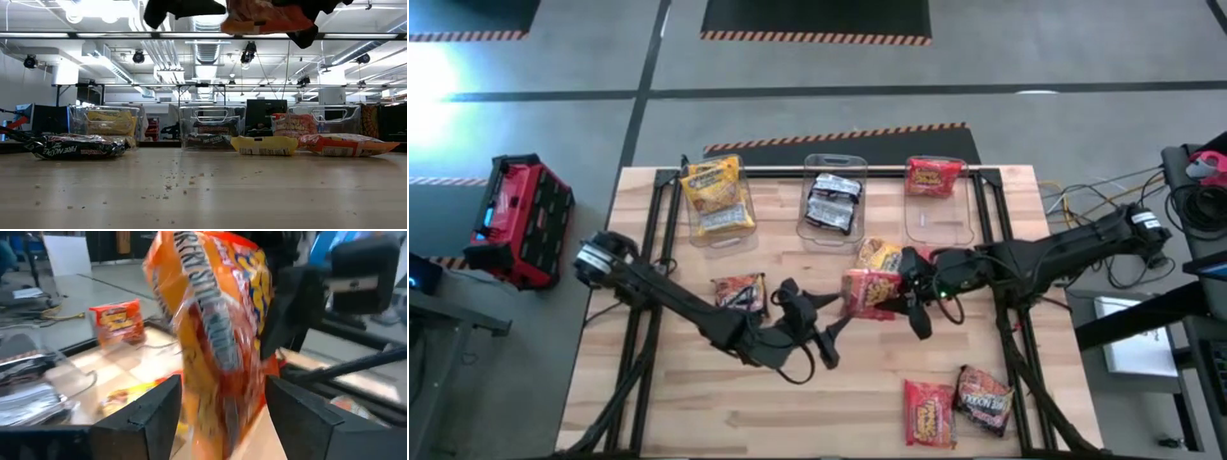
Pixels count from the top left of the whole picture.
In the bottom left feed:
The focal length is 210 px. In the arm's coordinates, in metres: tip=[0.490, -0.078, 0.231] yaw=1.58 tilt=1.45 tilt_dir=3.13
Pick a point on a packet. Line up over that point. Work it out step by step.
Packet: pixel (216, 340)
Spot straight below the gripper: (224, 383)
Error right in the picture ~ -0.009 m
Error up in the picture ~ -0.002 m
Picture right, in the arm's axes = (cos(yaw), sin(yaw)) = (cos(1.58), sin(1.58)) = (-0.009, 1.000)
Picture up, in the arm's axes = (-sin(yaw), cos(yaw)) = (-1.000, -0.009)
Move = error right * picture right + error up * picture up = -0.009 * (-0.009, 1.000) + (-0.002) * (-1.000, -0.009) = (0.002, -0.009) m
New position = tip + move = (0.490, -0.078) + (0.002, -0.009) = (0.492, -0.087) m
Length of the move = sqrt(0.002**2 + (-0.009)**2) = 0.009 m
Lined up before the move (within 0.02 m)? 0.009 < 0.02, so yes
